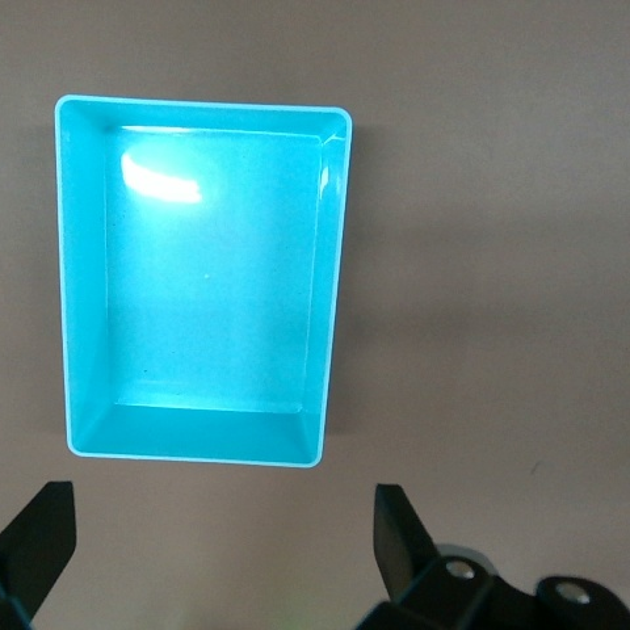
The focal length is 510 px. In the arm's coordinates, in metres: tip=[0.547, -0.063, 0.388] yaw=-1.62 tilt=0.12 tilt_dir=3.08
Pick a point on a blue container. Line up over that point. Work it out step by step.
Blue container: pixel (201, 209)
Going straight down, the gripper lands at: (246, 303)
Gap right in the image: about -0.045 m
Gap up in the image: about 0.100 m
Image right, in the arm's axes = (cos(yaw), sin(yaw)) = (cos(-1.62), sin(-1.62)) = (-0.049, -0.999)
Image up, in the arm's axes = (-sin(yaw), cos(yaw)) = (0.999, -0.049)
Move = gap right * image right + gap up * image up = -0.045 * (-0.049, -0.999) + 0.100 * (0.999, -0.049) = (0.102, 0.040) m
Goal = tip + move = (0.547, -0.063) + (0.102, 0.040) = (0.649, -0.023) m
Distance to move = sqrt(0.102^2 + 0.040^2) = 0.110 m
Lined up before moving (within 0.02 m)? 0.110 >= 0.02, so no
